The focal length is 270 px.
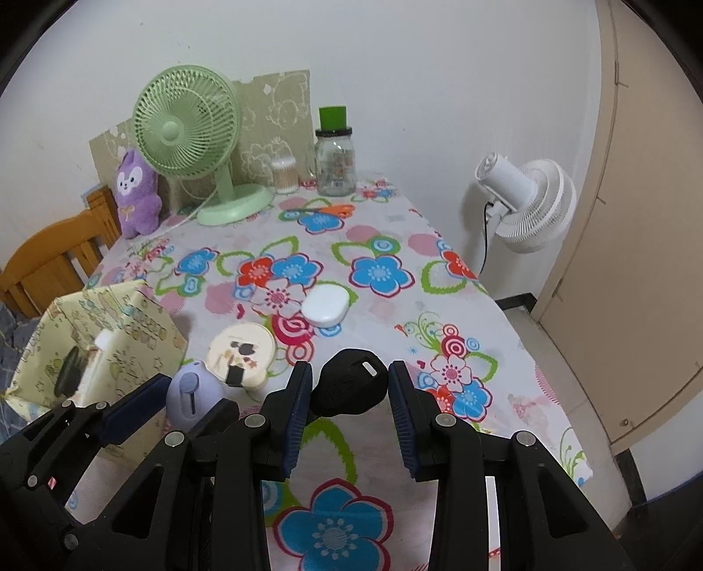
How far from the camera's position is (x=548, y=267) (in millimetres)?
1061

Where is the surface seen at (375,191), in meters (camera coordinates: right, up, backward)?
(0.057, 0.235, -0.545)

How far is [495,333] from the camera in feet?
0.870

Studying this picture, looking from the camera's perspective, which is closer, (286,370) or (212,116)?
(286,370)

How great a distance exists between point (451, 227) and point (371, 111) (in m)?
0.452

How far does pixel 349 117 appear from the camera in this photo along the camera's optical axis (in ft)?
1.753

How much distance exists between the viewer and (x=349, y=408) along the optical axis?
11.6 cm

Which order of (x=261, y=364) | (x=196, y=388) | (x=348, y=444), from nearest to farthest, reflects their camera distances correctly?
(x=196, y=388) < (x=348, y=444) < (x=261, y=364)

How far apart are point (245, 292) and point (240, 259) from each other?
0.081 metres

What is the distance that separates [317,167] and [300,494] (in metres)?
0.535

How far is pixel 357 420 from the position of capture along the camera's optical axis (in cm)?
20.8

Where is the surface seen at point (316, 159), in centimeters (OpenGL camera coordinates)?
(-6.5, 28.4, -48.7)

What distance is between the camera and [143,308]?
191 millimetres

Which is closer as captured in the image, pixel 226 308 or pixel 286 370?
pixel 286 370

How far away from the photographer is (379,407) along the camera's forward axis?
216 mm

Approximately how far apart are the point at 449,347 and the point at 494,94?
740mm

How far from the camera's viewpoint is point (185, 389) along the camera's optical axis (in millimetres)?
119
